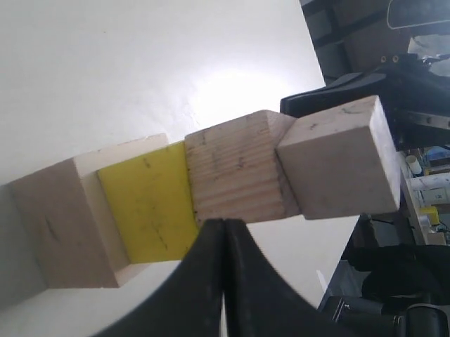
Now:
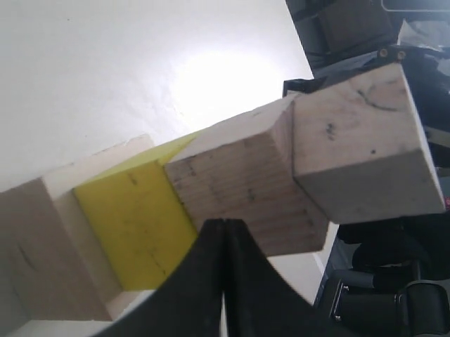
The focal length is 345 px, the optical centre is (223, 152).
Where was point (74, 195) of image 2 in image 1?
[98, 176]
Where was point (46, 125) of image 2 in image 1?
[77, 120]
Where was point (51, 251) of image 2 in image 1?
[74, 223]
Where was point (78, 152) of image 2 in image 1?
[102, 147]
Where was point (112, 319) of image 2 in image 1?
[119, 286]
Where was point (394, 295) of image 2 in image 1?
[394, 317]
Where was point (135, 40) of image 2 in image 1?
[160, 53]
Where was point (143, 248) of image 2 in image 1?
[150, 225]
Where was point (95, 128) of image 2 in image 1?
[119, 128]
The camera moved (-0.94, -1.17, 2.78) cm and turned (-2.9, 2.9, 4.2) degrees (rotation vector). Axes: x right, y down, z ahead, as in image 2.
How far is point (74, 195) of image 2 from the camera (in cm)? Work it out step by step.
Match in image 1: (98, 176)
Lens distortion: small
Without the rotation = (98, 176) rotated by (2.9, -2.9, -4.2) degrees = (80, 169)
Parallax in y = 169 - 195 = -26 px
Pixels from centre = 169 - 152 = 17 px
Depth = (focal length * move down - pixels from centre * move ahead) / parallax = (345 * (-1.17) - 17 * 2.78) / (-26) = (-403.65 - 47.26) / (-26) = -450.91 / (-26) = 17.3 cm
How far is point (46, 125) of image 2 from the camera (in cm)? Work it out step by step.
Match in image 1: (77, 120)
Lens distortion: small
Without the rotation = (77, 120) rotated by (2.9, -2.9, -4.2) degrees = (52, 113)
Parallax in y = 113 - 125 = -12 px
Pixels from centre = 113 - 152 = -39 px
Depth = (focal length * move down - pixels from centre * move ahead) / parallax = (345 * (-1.17) - (-39) * 2.78) / (-12) = (-403.65 - (-108.42)) / (-12) = -295.23 / (-12) = 24.6 cm
